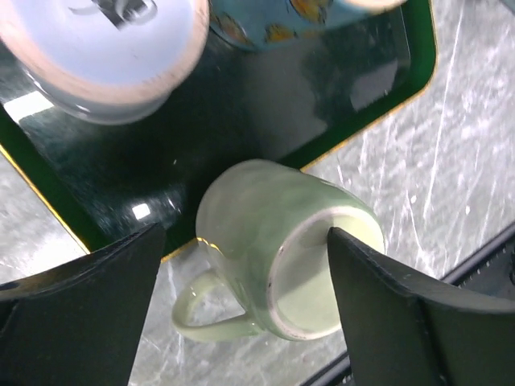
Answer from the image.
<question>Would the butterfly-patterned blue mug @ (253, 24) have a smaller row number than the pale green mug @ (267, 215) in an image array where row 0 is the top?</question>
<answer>Yes</answer>
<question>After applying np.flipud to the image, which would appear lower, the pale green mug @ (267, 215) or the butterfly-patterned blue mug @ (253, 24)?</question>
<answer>The butterfly-patterned blue mug</answer>
